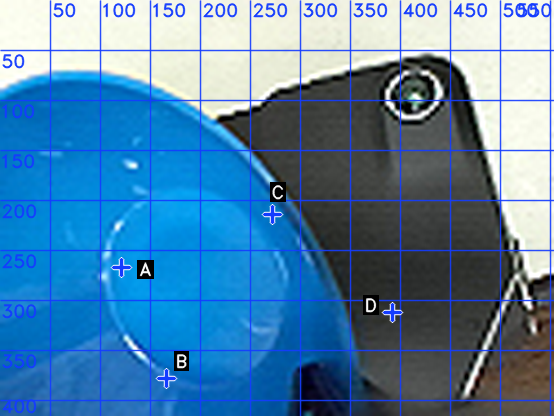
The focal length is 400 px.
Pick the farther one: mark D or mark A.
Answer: mark D
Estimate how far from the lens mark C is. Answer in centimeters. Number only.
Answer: 14.7
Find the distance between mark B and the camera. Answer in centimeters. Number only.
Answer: 18.5
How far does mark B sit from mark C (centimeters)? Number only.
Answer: 9.9
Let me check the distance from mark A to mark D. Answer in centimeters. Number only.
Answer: 28.2
